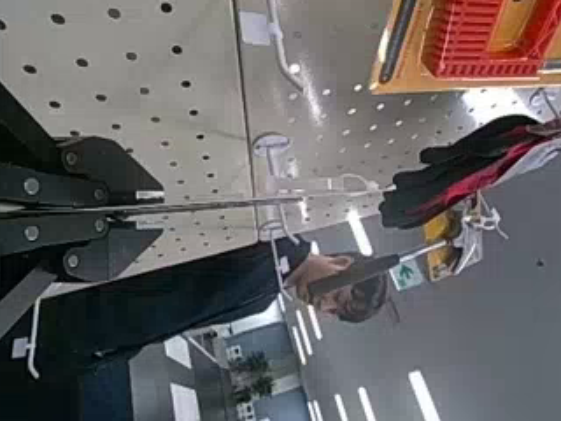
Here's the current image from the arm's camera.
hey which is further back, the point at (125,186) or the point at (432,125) The point at (432,125)
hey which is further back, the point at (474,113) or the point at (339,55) The point at (474,113)
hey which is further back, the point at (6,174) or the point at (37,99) The point at (37,99)
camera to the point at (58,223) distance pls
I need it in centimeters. 10.0 centimetres
